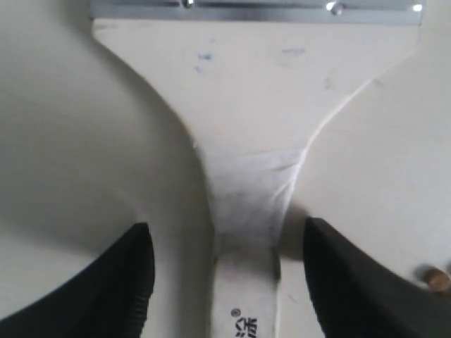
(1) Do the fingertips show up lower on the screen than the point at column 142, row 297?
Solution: No.
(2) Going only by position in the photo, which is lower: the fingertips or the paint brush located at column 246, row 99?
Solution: In the photo, the fingertips appear lower than the paint brush located at column 246, row 99.
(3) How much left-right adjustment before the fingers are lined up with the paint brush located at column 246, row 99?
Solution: I'd say 0.005 metres to the right.
